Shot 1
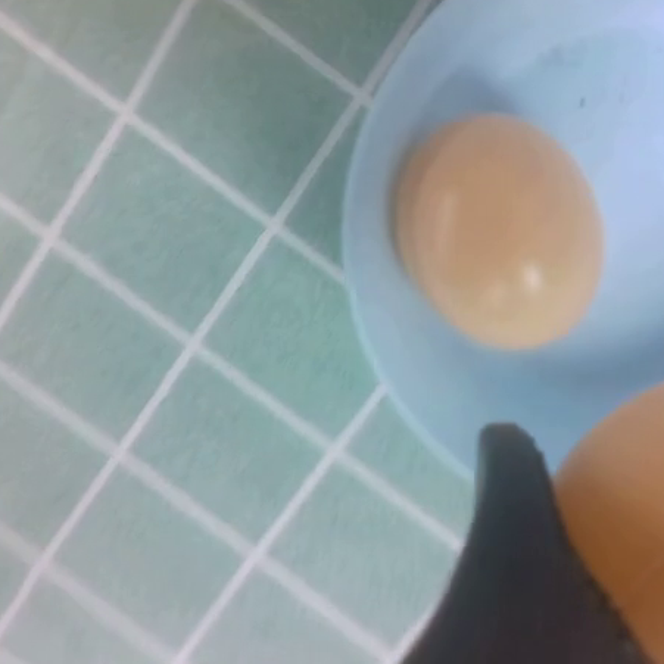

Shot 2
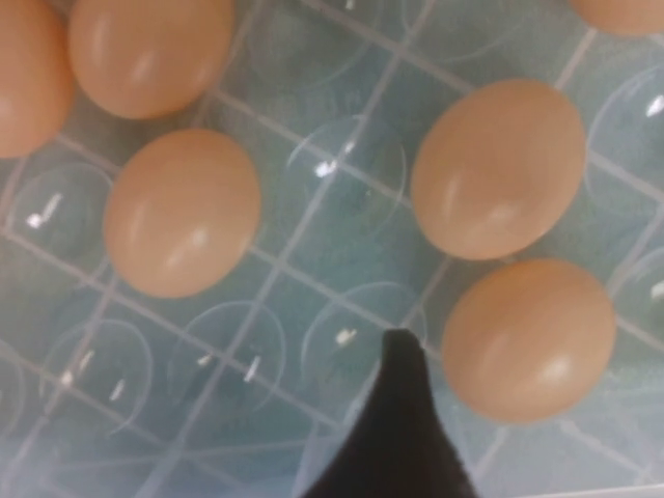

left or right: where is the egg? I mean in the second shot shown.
right

